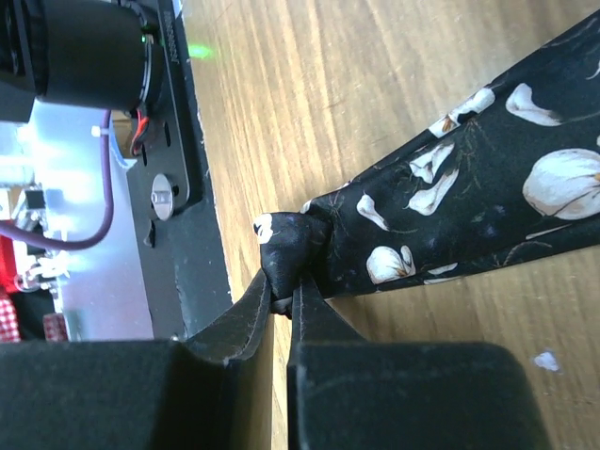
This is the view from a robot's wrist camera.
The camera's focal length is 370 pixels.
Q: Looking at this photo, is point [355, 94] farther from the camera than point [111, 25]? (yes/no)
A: no
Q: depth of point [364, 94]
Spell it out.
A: thirteen centimetres
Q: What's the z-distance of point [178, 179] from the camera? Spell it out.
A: twenty-two centimetres
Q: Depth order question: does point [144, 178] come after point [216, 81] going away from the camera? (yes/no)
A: yes
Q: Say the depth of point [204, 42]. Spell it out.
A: twenty centimetres
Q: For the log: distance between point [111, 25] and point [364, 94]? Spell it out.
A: seventeen centimetres
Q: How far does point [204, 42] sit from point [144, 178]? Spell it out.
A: eleven centimetres
